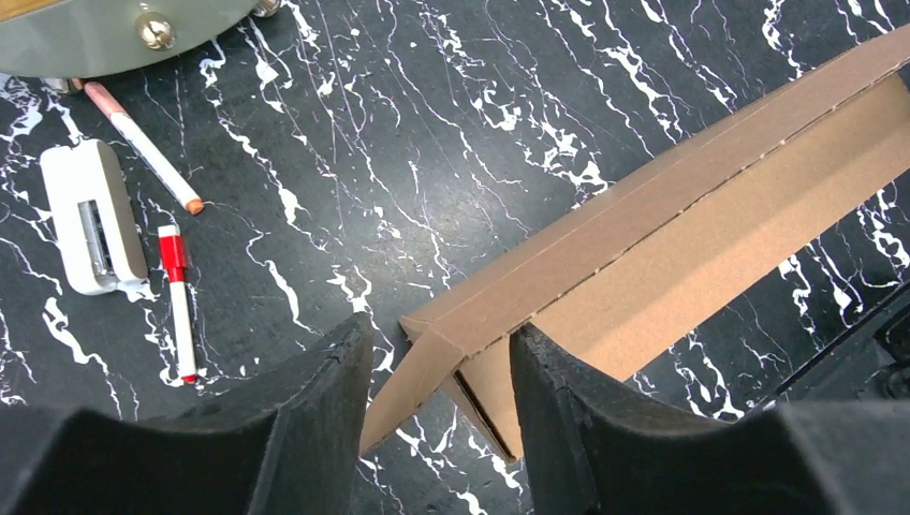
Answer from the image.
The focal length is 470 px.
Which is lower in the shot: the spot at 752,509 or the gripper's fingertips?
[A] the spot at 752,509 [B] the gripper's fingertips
[A]
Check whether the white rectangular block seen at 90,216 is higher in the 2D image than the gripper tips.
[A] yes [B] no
[A]
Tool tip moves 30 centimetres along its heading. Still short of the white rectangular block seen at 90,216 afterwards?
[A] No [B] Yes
[A]
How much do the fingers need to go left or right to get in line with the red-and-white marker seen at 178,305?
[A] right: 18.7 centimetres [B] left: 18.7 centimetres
[B]
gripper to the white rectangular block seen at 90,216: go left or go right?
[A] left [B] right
[A]
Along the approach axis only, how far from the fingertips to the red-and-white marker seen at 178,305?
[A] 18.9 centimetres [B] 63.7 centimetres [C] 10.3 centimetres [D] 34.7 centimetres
[C]
